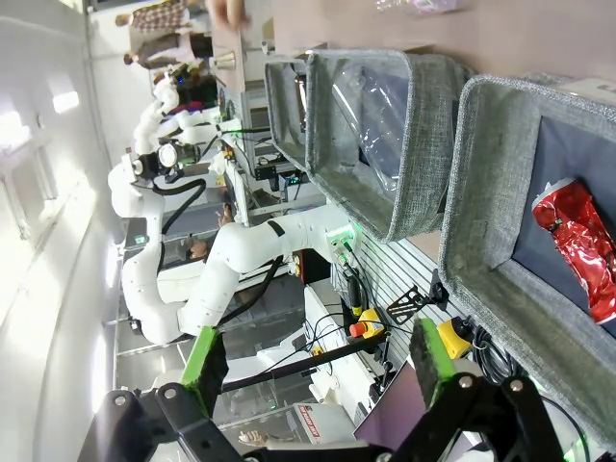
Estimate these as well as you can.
Compute the norm of the vector from point (605,264) to point (83,170).
(a) 4.36m (b) 7.32m
=> (a) 4.36m
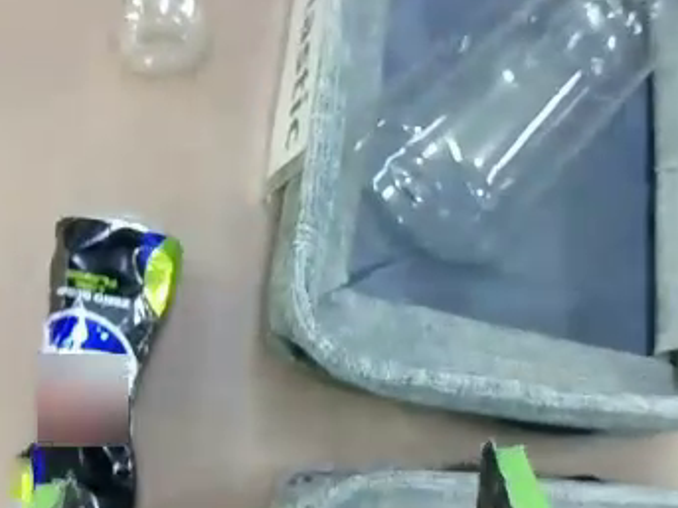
Compute the norm of the vector from point (400,311) to point (556,291).
(a) 0.09m (b) 0.13m
=> (a) 0.09m
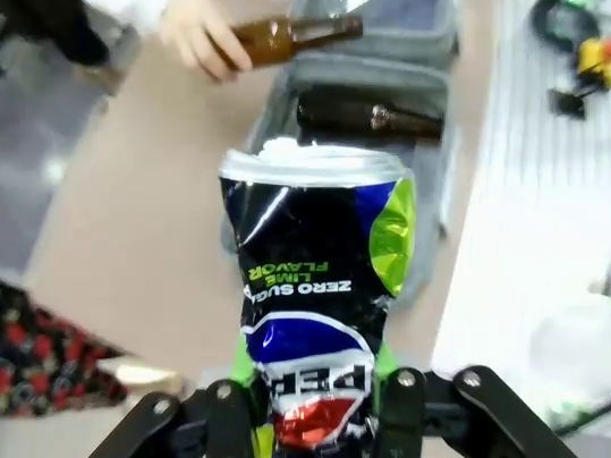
Compute the norm of the vector from point (429,245) to point (210,432).
(a) 0.37m (b) 0.73m
=> (a) 0.37m
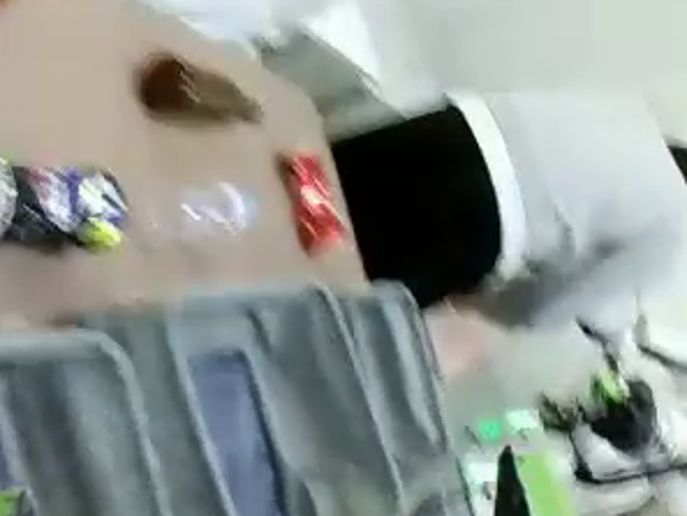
Compute the norm of the vector from point (170,149) to point (33,102).
(a) 0.86m (b) 0.19m (c) 0.41m (d) 1.82m
=> (b) 0.19m
